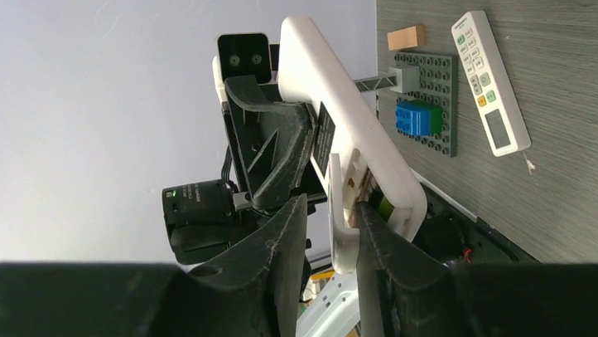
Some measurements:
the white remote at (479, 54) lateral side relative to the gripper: right
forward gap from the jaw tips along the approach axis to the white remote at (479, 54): 9.2 inches
